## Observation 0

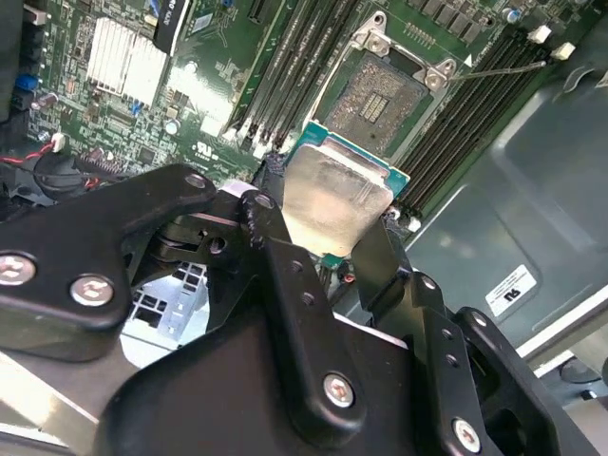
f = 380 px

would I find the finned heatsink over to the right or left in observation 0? left
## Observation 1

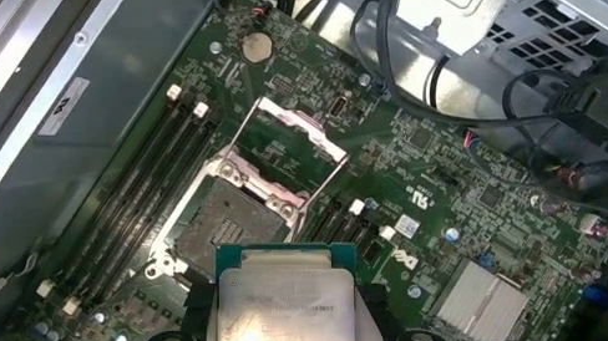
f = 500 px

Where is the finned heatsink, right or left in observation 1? right
